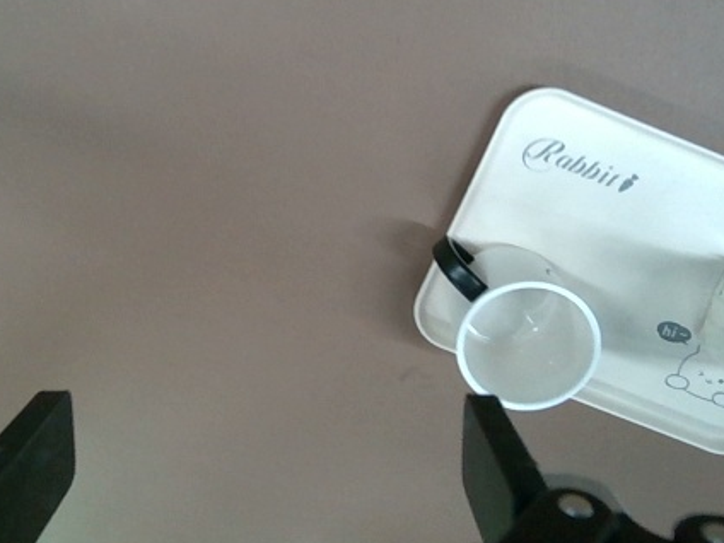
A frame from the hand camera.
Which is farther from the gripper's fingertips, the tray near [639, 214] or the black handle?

the tray

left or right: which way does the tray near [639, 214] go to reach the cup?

left

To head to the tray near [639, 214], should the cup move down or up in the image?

up

